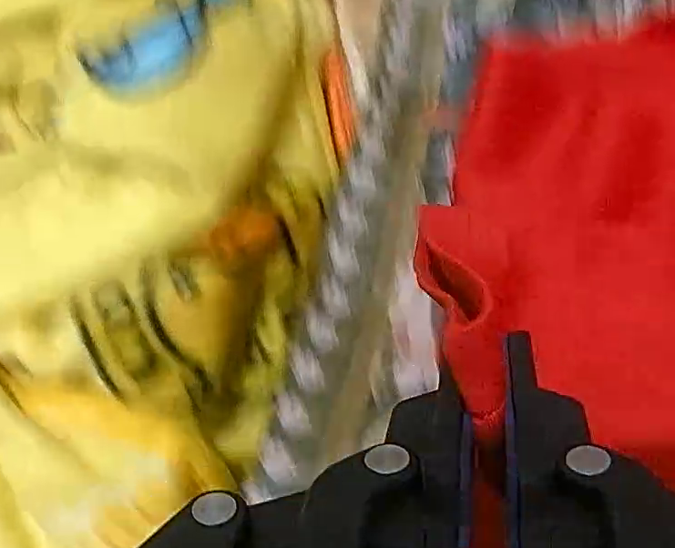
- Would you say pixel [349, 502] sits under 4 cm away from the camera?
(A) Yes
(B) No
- B
